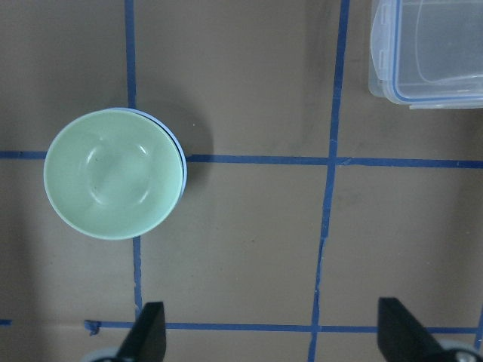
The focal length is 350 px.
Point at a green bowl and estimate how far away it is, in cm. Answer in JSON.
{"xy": [115, 175], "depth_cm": 42.5}
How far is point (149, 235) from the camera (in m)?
0.462
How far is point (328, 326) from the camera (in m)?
0.494
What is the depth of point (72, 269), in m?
0.472
